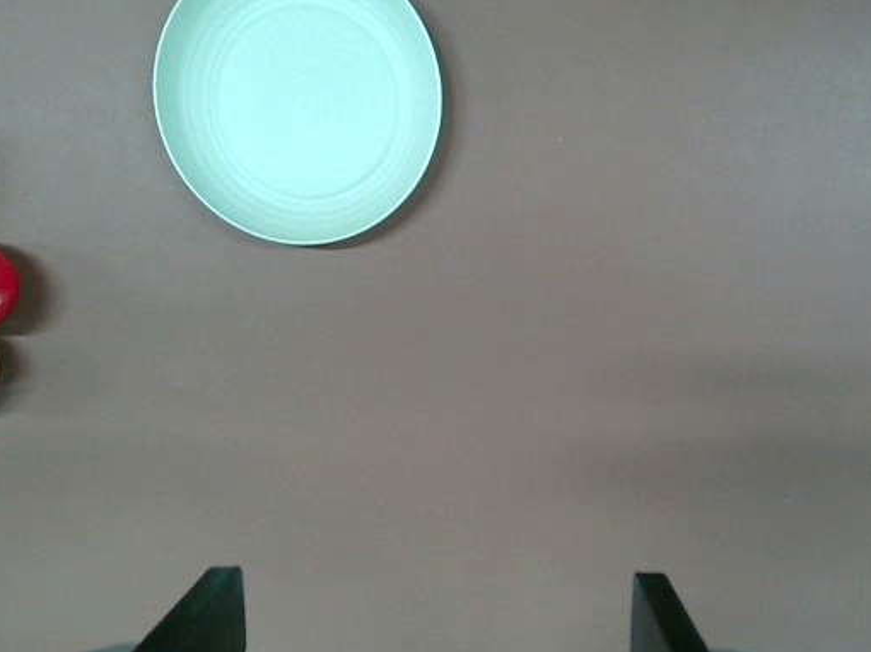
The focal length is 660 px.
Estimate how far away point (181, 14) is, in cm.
50.6
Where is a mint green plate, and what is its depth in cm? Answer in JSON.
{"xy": [299, 77], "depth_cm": 53.2}
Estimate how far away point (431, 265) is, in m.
0.560
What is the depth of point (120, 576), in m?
0.625
